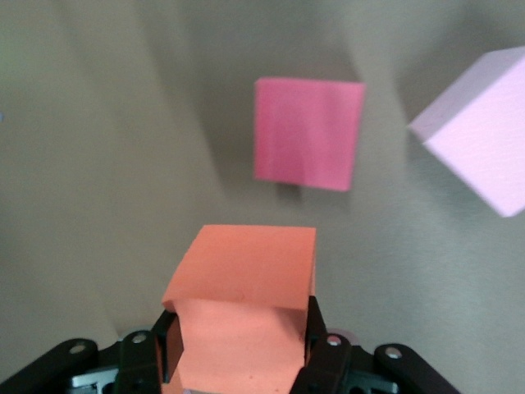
The real width of the pink block at [307, 118] is roughly 0.060 metres.
The depth of the pink block at [307, 118] is 0.181 metres.
